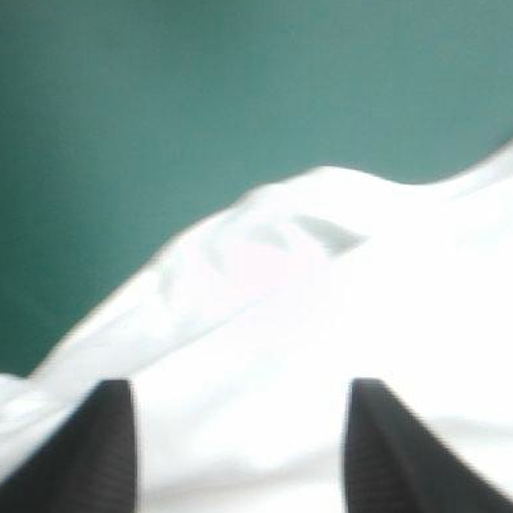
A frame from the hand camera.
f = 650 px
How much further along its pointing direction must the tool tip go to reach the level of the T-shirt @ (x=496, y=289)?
0.142m

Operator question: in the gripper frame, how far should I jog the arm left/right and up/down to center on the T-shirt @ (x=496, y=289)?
0.104m to the right, then 0.036m down

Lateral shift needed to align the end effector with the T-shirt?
0.104m to the right

